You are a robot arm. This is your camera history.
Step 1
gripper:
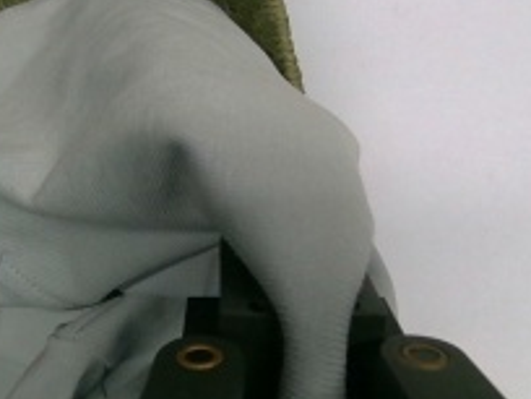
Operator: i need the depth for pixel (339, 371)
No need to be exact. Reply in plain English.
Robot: That's 3in.
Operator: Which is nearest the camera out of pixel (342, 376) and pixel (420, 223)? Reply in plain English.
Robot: Pixel (342, 376), it seems.
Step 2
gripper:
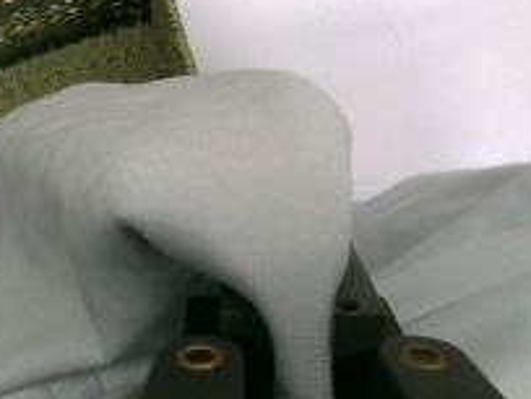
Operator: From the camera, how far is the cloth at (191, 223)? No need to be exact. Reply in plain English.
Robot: Maybe 3in.
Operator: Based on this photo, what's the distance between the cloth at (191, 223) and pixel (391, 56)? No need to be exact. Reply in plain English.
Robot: It's about 16in.
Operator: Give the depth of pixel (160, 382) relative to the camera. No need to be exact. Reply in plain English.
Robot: Estimated at 3in.
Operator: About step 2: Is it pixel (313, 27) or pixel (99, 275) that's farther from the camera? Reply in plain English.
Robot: Probably pixel (313, 27).
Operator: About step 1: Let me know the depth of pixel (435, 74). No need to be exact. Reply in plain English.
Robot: Close to 15in.
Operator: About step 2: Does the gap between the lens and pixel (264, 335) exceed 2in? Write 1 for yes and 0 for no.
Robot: 1
